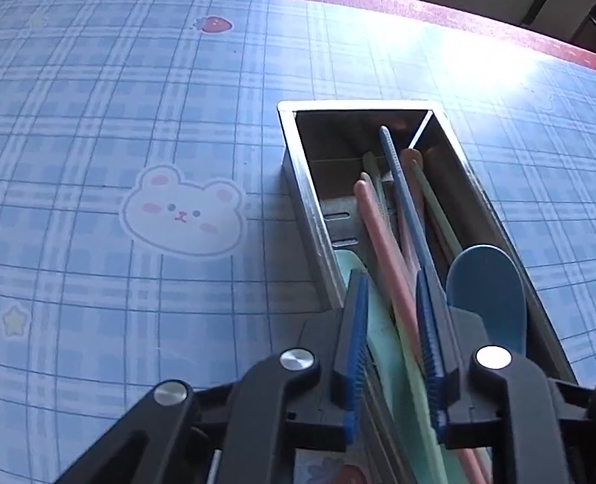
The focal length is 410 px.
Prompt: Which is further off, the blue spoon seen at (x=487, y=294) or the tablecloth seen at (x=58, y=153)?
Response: The tablecloth

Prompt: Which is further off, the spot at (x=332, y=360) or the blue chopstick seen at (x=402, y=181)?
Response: The blue chopstick seen at (x=402, y=181)

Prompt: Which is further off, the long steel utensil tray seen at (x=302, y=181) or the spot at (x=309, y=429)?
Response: The long steel utensil tray seen at (x=302, y=181)

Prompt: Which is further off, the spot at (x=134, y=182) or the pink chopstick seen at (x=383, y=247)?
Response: The spot at (x=134, y=182)

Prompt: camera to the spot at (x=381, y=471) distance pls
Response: Around 6.1 inches

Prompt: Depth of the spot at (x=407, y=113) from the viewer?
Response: Around 8.6 inches

